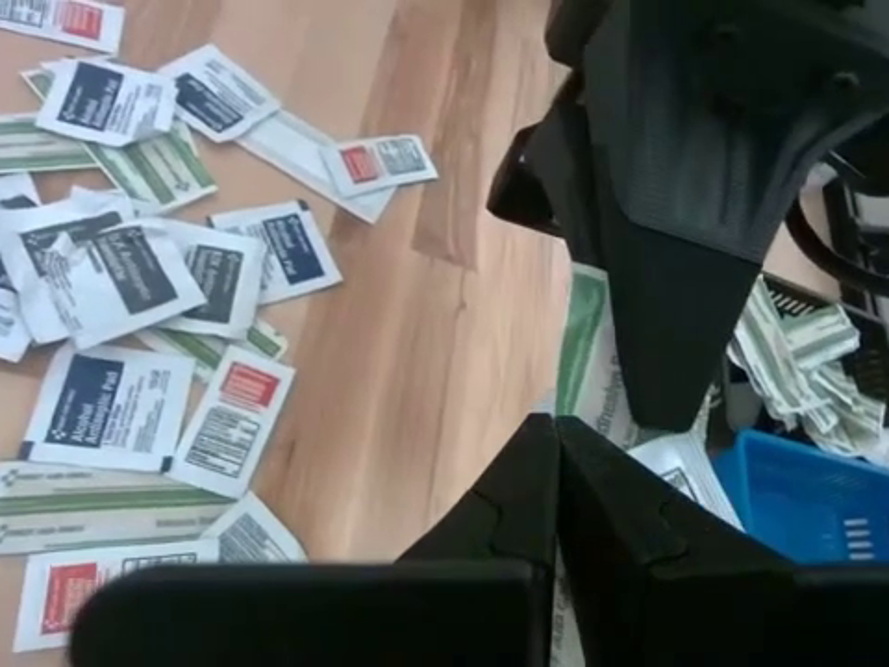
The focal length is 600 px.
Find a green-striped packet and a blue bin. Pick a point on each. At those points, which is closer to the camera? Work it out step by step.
Green-striped packet: pixel (54, 508), depth: about 22.1 cm
Blue bin: pixel (836, 510), depth: about 38.8 cm
Depths: 22.1 < 38.8
Closer: green-striped packet
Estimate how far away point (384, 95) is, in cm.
36.5
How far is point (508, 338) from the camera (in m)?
0.338
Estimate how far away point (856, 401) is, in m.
0.370
